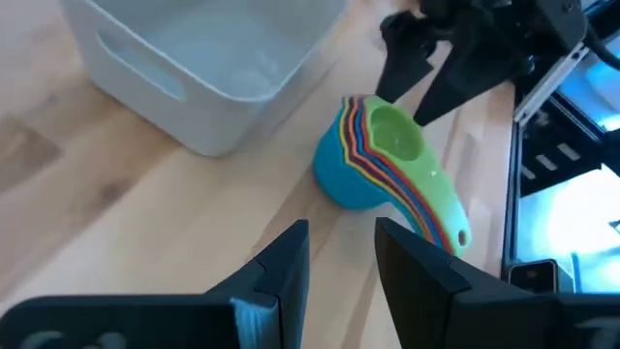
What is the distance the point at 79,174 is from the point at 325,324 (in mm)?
199

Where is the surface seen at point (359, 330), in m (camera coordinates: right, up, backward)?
(0.038, -0.121, -0.248)

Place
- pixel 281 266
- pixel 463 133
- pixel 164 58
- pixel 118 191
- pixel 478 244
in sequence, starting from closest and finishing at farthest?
pixel 281 266, pixel 164 58, pixel 118 191, pixel 478 244, pixel 463 133

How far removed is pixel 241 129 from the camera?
21.2 centimetres

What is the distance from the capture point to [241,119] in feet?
0.636

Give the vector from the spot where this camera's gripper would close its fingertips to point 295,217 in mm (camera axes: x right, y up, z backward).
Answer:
(-24, -15, -154)

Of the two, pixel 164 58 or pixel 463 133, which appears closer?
pixel 164 58

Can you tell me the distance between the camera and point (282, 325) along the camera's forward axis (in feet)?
0.197

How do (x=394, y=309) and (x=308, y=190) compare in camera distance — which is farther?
(x=308, y=190)

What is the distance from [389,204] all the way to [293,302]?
0.871ft

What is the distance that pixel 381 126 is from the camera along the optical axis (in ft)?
0.870

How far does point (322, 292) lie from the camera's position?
246mm

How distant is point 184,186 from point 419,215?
6.87 inches

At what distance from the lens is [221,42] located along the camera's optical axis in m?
0.302

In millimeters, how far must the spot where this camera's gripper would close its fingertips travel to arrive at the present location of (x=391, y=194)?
135

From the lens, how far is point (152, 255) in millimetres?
201

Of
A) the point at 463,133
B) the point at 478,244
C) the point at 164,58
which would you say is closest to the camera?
the point at 164,58

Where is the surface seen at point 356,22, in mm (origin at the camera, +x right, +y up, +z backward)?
(64, 226, -456)

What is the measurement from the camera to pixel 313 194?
0.283 meters

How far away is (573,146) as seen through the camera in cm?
68.6

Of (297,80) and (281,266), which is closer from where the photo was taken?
(281,266)

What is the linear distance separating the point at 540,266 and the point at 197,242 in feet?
1.061

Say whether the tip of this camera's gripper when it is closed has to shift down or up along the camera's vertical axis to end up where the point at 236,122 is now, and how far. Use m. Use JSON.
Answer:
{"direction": "up", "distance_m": 0.053}

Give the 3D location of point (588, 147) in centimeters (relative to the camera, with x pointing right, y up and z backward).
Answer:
(60.1, 6.5, -67.4)

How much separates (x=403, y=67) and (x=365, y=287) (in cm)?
20.1

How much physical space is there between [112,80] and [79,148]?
0.165 feet

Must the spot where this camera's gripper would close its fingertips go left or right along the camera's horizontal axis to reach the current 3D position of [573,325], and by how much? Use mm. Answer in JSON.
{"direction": "right", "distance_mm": 20}
